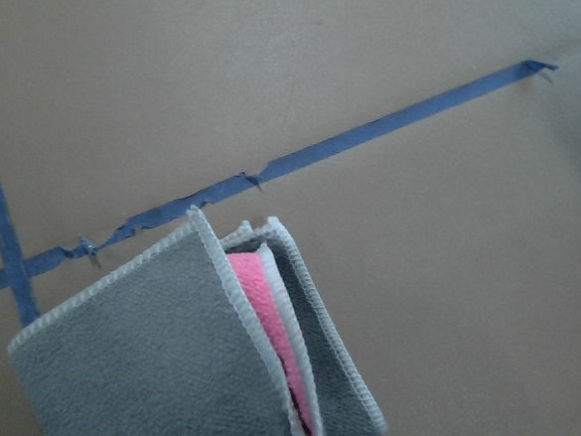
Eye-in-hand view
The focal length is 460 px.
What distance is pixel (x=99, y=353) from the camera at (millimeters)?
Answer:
201 mm or so.
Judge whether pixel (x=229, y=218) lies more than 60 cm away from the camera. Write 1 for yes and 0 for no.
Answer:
0
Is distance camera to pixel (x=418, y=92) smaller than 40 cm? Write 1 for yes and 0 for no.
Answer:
1
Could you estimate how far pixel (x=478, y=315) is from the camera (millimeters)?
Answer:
It's 237 mm away.
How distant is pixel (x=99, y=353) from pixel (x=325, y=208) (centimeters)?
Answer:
Somewhere around 13.1 cm.
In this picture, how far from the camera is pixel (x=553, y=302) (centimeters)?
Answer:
24.1 cm or so.
